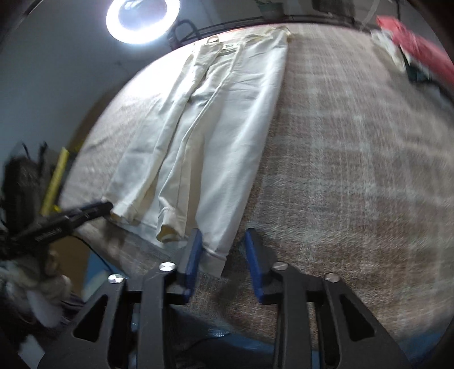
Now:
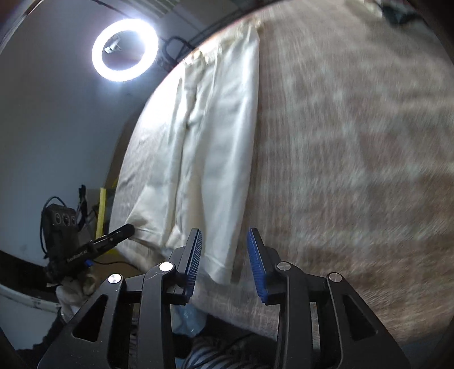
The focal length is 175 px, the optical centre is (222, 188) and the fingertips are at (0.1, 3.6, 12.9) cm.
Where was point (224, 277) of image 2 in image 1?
[214, 266]
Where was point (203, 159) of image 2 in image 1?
[208, 133]
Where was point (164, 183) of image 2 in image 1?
[147, 150]
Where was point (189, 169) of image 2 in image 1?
[189, 140]
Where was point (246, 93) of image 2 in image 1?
[267, 85]
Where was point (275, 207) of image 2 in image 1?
[290, 200]
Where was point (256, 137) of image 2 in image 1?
[273, 127]
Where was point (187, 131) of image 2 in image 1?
[189, 104]
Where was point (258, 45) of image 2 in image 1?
[286, 49]
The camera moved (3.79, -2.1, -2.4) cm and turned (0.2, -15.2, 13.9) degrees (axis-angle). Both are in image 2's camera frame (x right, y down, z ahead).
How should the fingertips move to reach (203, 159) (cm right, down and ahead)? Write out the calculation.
Match in image 1: (208, 133)
Lens distortion: small
Corrected for the turn = (208, 133) rotated by (-0.2, 15.2, -13.9) degrees = (241, 133)
Parallax in x = 241 - 203 = 38 px
Pixels from centre = 241 - 222 = 19 px
Depth = (focal length × move right - pixels from centre × move ahead) / parallax = (175 × 3.79 - 19 × (-2.4)) / 38 = (663.25 - (-45.6)) / 38 = 708.85 / 38 = 18.7 cm
Right of the camera = (x - centre x) × depth / focal length = (203 - 222) × 18.7 / 175 = -2.0 cm
Down from the camera = (y - centre y) × depth / focal length = (159 - 188) × 18.7 / 175 = -3.1 cm
Offset = (right, down, depth) - fingertips = (-2.0, -3.1, 18.7) - (0.1, 3.6, 12.9) = (-2.1, -6.7, 5.8) cm
Would closing now pinch that exact spot? no
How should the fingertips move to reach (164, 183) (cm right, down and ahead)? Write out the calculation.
Match in image 1: (147, 150)
Lens distortion: too large to triangulate
Depth by eye ≈ 24.1 cm
Right of the camera ≈ -8.3 cm
Down from the camera ≈ -0.8 cm
Offset = (right, down, depth) - fingertips = (-8.3, -0.8, 24.1) - (0.1, 3.6, 12.9) = (-8.4, -4.4, 11.2) cm
Would closing now pinch that exact spot? no
